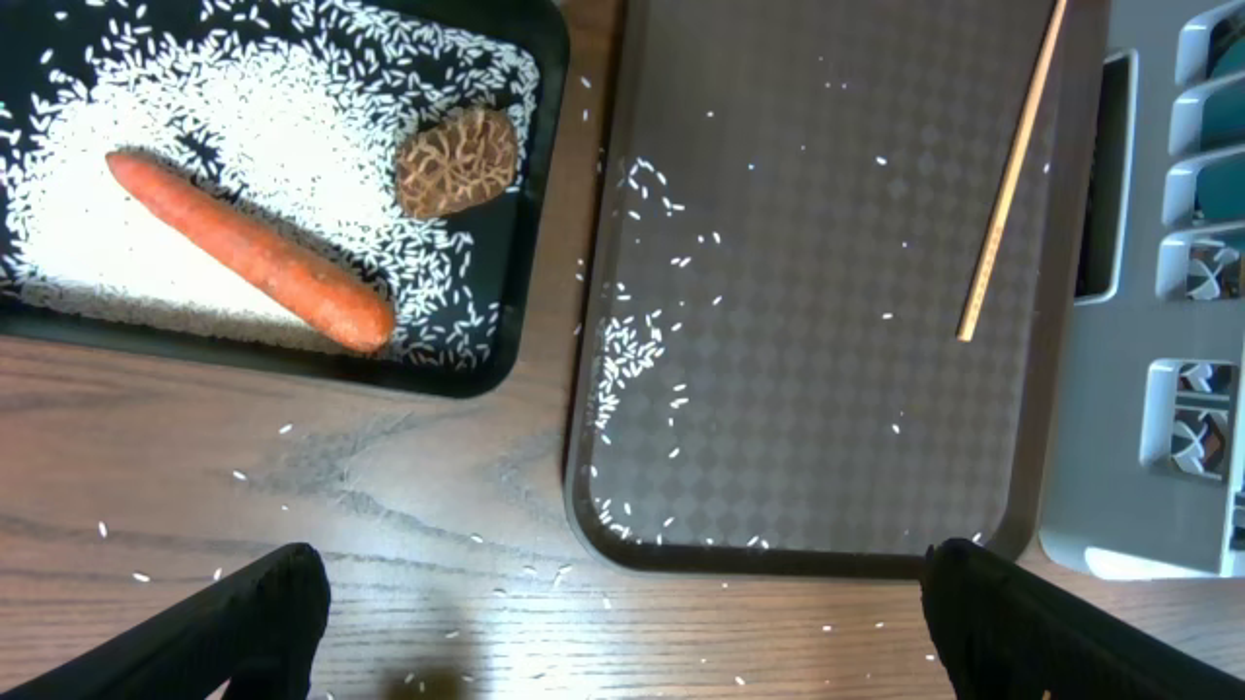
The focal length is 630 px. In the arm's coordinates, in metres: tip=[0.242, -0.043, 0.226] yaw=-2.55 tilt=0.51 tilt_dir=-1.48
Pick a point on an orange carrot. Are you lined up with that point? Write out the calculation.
Orange carrot: pixel (308, 284)
Spot straight below the gripper: (505, 408)
Gap right in the image ~ -0.087 m
Gap up in the image ~ 0.059 m
Image right, in the arm's axes = (cos(yaw), sin(yaw)) = (cos(-2.55), sin(-2.55)) = (-0.830, -0.558)
Image up, in the arm's axes = (-sin(yaw), cos(yaw)) = (0.558, -0.830)
Move = gap right * image right + gap up * image up = -0.087 * (-0.830, -0.558) + 0.059 * (0.558, -0.830) = (0.105, 0.000) m
Goal = tip + move = (0.242, -0.043) + (0.105, 0.000) = (0.347, -0.043) m
Distance to move = sqrt(0.105**2 + 0.000**2) = 0.105 m
Lined up (within 0.02 m)? 0.105 >= 0.02, so no
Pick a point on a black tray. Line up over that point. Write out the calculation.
Black tray: pixel (862, 94)
Spot straight below the gripper: (505, 408)
Gap right in the image ~ 0.200 m
Gap up in the image ~ 0.180 m
Image right, in the arm's axes = (cos(yaw), sin(yaw)) = (cos(-2.55), sin(-2.55)) = (-0.830, -0.558)
Image up, in the arm's axes = (-sin(yaw), cos(yaw)) = (0.558, -0.830)
Move = gap right * image right + gap up * image up = 0.200 * (-0.830, -0.558) + 0.180 * (0.558, -0.830) = (-0.066, -0.261) m
Goal = tip + move = (0.242, -0.043) + (-0.066, -0.261) = (0.176, -0.304) m
Distance to move = sqrt((-0.066)**2 + (-0.261)**2) = 0.269 m
Lined up before moving (within 0.02 m)? 0.269 >= 0.02, so no
